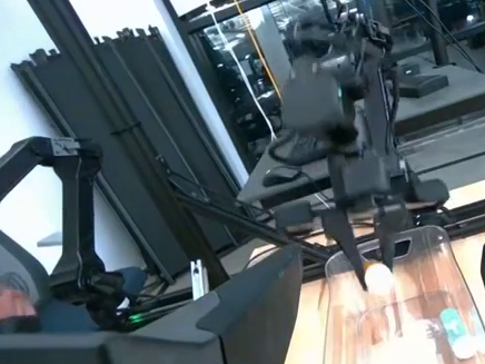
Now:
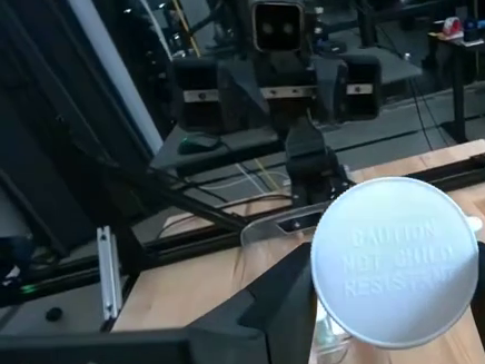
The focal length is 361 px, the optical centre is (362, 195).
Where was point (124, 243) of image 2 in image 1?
[213, 275]
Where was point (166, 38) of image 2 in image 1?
[251, 84]
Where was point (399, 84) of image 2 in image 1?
[480, 98]
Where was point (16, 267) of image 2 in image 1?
[126, 299]
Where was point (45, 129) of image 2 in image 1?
[147, 170]
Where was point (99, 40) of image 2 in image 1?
[197, 91]
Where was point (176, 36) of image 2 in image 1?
[259, 81]
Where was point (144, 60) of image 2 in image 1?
[233, 106]
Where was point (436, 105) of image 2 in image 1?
out of view
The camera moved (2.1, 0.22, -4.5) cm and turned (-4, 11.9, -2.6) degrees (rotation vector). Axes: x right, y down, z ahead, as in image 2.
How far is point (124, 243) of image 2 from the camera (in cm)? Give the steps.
Match in image 1: (213, 275)
Lens distortion: small
Without the rotation = (213, 275) rotated by (4, -11.9, 2.6) degrees = (115, 247)
Shift in x = 115 − 124 = -9 px, too small to triangulate
Depth by eye ≈ 63.4 cm
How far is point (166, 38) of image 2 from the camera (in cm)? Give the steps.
Match in image 1: (251, 84)
Lens distortion: small
Without the rotation = (251, 84) rotated by (4, -11.9, 2.6) degrees = (164, 36)
Shift in x = 164 − 166 = -2 px, too small to triangulate
Depth by eye ≈ 324.1 cm
